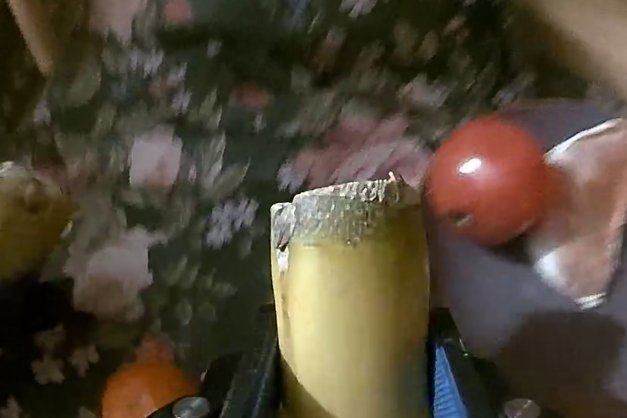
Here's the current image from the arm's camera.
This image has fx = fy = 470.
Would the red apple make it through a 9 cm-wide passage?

Yes.

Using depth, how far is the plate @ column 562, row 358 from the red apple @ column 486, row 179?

7.7 cm.

